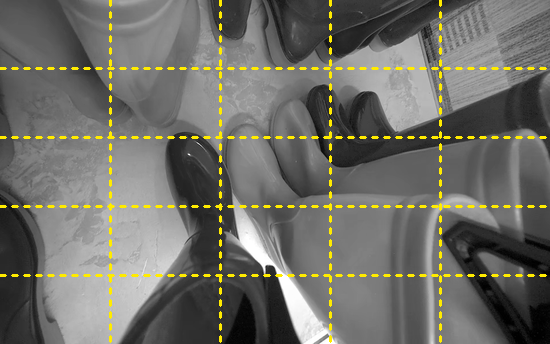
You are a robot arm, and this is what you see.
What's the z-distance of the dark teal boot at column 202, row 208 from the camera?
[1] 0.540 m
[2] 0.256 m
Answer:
2
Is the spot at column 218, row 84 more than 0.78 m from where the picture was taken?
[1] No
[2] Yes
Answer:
1
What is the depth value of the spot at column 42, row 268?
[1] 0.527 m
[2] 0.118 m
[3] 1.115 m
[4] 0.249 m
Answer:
4
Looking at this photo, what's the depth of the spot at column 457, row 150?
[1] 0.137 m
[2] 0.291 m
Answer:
1
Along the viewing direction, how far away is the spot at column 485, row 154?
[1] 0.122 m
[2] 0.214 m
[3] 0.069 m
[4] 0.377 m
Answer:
1
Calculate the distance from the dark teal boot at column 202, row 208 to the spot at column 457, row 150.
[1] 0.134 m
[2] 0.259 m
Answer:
2
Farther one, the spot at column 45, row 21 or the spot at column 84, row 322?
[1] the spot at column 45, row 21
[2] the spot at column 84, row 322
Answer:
2
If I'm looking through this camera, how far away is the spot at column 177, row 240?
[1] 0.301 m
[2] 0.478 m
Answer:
1
